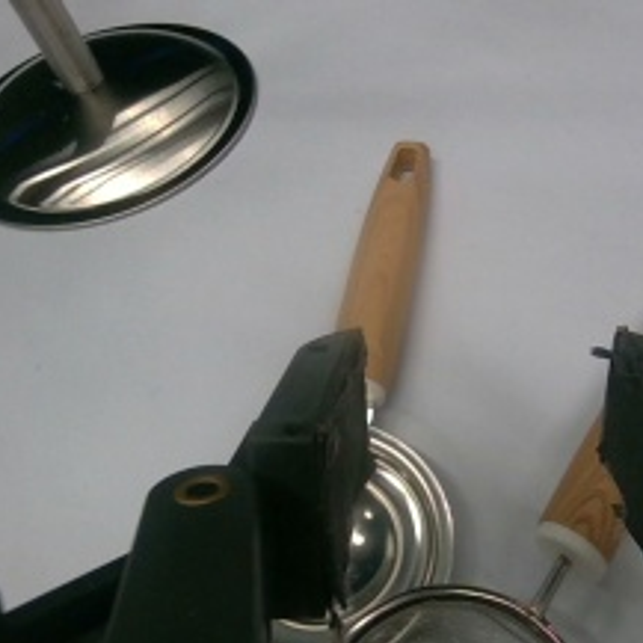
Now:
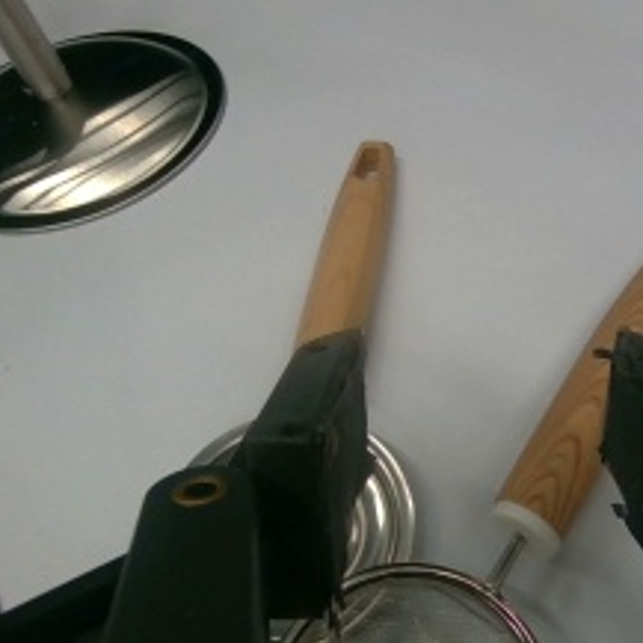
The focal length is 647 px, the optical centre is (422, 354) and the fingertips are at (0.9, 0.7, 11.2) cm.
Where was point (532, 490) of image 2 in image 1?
[578, 512]
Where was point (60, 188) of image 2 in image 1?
[90, 183]
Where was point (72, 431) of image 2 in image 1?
[102, 433]
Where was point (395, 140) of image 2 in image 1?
[431, 141]
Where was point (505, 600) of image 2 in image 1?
[549, 623]
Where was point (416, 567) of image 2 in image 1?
[455, 589]
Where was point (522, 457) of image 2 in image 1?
[567, 477]
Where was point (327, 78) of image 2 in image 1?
[360, 75]
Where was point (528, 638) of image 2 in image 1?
out of view
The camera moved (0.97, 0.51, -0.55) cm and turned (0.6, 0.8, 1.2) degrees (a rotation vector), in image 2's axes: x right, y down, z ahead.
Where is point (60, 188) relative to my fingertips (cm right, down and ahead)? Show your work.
Match in image 1: (90, 183)
Lens distortion: small
With the camera's turn undone = (90, 183) rotated by (-0.6, -0.8, -1.2) degrees = (76, 196)
Disparity in x = 76 - 60 = 16 px
Pixels from centre = 76 - 422 = -346 px
Depth = (focal length · move right - pixels from centre · move ahead) / disparity = (647 · 0.97 - (-346) · (-0.55)) / 16 = (627.59 - 190.3) / 16 = 437.29 / 16 = 27.3 cm
Right of the camera ≈ -15.4 cm
Down from the camera ≈ -7.1 cm
Offset = (right, down, depth) - fingertips = (-15.4, -7.1, 27.3) - (0.9, 0.7, 11.2) = (-16.3, -7.8, 16.1) cm
Would the fingertips close on that exact spot? no
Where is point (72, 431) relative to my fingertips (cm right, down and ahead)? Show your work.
Match in image 1: (102, 433)
Lens distortion: small
With the camera's turn undone = (102, 433) rotated by (-0.6, -0.8, -1.2) degrees = (92, 447)
Disparity in x = 92 - 72 = 20 px
Pixels from centre = 92 - 422 = -330 px
Depth = (focal length · move right - pixels from centre · move ahead) / disparity = (647 · 0.97 - (-330) · (-0.55)) / 20 = (627.59 - 181.5) / 20 = 446.09 / 20 = 22.3 cm
Right of the camera = (x - centre x) · depth / focal length = (72 - 422) · 22.3 / 647 = -12.1 cm
Down from the camera = (y - centre y) · depth / focal length = (431 - 354) · 22.3 / 647 = 2.7 cm
Offset = (right, down, depth) - fingertips = (-12.1, 2.7, 22.3) - (0.9, 0.7, 11.2) = (-13.0, 2.0, 11.1) cm
Would the fingertips close on that exact spot? no
